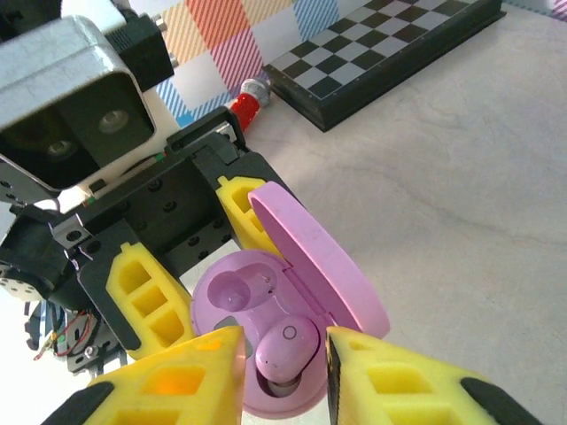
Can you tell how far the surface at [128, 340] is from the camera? Roughly 4.7 in
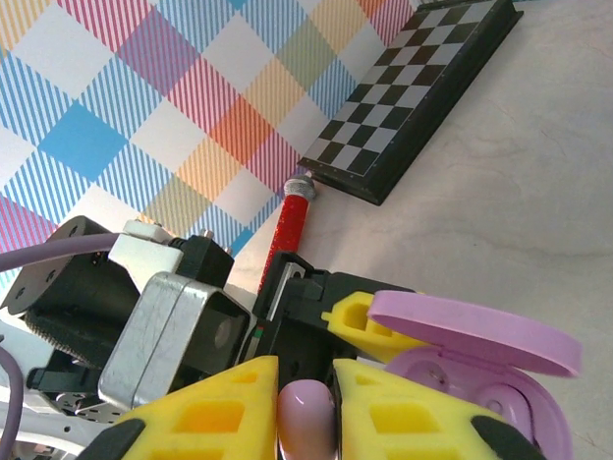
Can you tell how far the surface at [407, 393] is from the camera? Roughly 2.8 in
